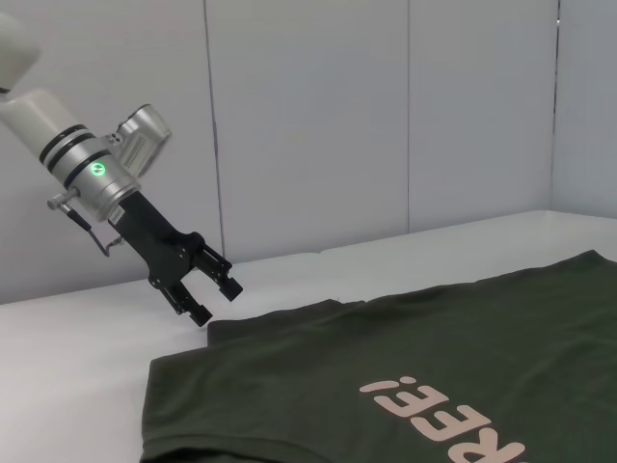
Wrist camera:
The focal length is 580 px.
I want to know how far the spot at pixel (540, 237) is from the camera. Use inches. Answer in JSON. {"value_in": 40.4}
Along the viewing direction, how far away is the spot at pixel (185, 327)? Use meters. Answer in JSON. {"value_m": 0.647}
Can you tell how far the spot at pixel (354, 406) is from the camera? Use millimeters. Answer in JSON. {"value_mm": 446}
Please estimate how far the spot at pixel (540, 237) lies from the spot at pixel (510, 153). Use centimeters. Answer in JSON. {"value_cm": 26.5}
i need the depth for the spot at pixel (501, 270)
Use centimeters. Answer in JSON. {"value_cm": 82.1}
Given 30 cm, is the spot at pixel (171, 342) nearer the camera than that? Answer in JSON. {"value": false}
